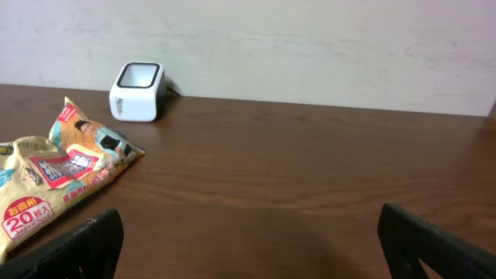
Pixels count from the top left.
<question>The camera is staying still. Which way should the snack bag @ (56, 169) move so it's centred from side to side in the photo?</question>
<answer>right</answer>
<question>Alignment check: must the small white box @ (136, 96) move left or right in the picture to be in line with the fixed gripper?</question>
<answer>right</answer>
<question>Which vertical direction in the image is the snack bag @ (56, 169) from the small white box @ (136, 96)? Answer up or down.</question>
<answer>down</answer>
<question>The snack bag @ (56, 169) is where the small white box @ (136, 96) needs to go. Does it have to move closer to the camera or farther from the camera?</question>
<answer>closer</answer>
